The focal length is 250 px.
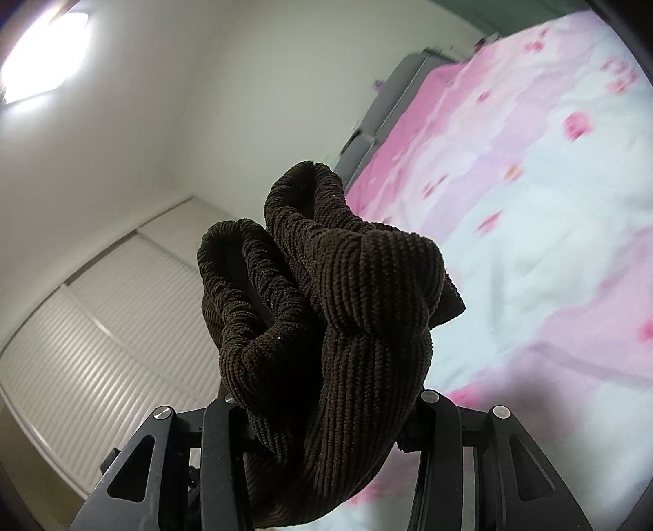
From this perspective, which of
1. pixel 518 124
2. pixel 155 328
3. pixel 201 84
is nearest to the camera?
pixel 518 124

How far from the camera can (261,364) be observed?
2.58 inches

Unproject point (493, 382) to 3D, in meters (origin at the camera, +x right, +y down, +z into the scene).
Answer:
(0.186, 0.116, 0.226)

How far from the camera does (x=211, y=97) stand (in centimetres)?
182.3

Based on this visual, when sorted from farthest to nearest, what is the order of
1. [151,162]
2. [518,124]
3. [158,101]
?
[151,162] → [158,101] → [518,124]

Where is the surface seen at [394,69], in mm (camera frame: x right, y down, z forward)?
(503, -1648, 1390)

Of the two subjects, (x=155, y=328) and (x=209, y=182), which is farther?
(x=209, y=182)

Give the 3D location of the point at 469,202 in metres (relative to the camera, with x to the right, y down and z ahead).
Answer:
(0.247, -0.138, 0.381)

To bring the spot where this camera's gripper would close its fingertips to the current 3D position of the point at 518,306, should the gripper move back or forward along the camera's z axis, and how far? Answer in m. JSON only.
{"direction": "forward", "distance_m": 0.102}

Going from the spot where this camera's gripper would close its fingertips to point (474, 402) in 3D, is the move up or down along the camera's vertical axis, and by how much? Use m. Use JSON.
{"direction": "down", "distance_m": 0.107}

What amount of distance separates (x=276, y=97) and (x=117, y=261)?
1.927m

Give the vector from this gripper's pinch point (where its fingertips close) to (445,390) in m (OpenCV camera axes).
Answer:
(0.154, 0.111, 0.162)

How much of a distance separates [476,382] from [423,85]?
5.267 ft

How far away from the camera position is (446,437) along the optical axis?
56 millimetres

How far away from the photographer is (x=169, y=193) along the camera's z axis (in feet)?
7.170

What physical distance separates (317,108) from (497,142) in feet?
6.455

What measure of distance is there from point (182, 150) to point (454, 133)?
8.817ft

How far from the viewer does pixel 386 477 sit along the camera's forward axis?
276mm

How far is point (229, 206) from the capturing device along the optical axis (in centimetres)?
244.5

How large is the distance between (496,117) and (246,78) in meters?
2.358

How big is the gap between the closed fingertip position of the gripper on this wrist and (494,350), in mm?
232

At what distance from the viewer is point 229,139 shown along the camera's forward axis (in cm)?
207.2

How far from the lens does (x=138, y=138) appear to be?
1.580m

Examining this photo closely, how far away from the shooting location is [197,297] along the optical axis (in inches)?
62.70

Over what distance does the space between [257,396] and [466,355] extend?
0.303m

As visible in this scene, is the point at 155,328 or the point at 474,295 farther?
the point at 155,328

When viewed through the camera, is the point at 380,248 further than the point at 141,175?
No
